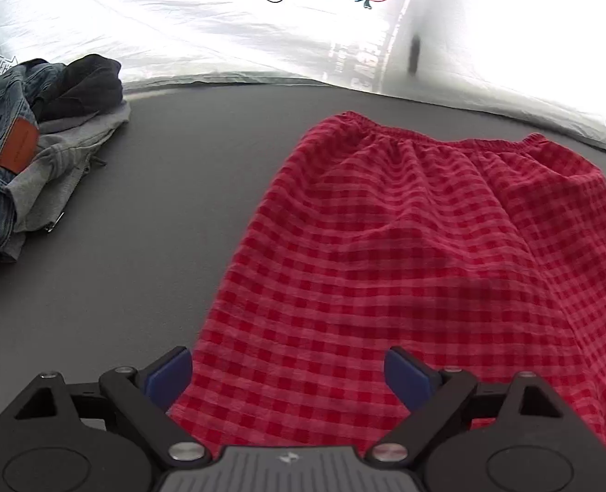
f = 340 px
What distance separates the spot at pixel (168, 166) from the camera, in cm?
35.3cm

What distance separates the spot at pixel (27, 373) from the camera, in cm?
19.4cm

What distance separates the spot at pixel (538, 196) from the camera, in cm?
27.1cm

What distance separates the spot at pixel (285, 315) from the camera, in cm?
22.7cm

What distance separates the spot at pixel (526, 174) from the camera, in cm?
29.3cm

What distance separates the spot at pixel (322, 84) from the camera, in cm?
47.0cm

Estimate how far from the lens the spot at pixel (135, 261) is. I need it in cm.
26.6cm

